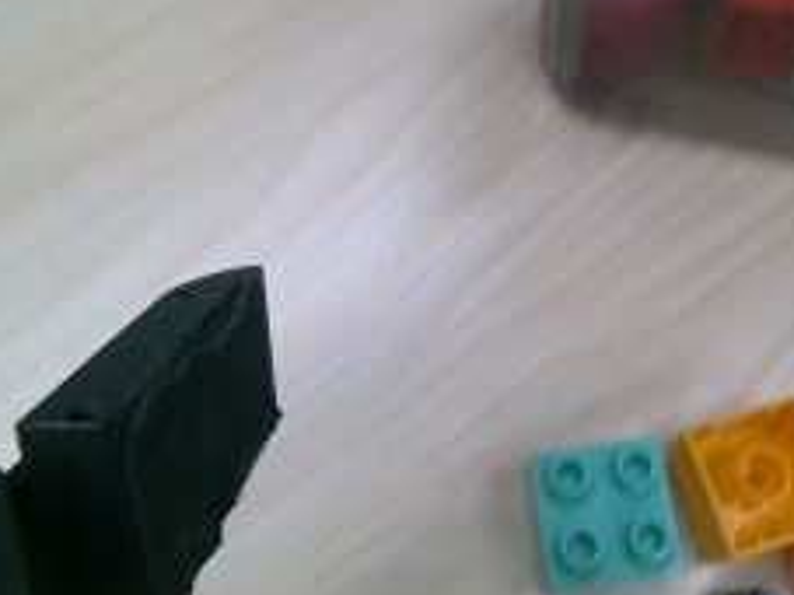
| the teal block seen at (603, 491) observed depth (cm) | 17.8 |
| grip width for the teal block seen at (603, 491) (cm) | 3.1 |
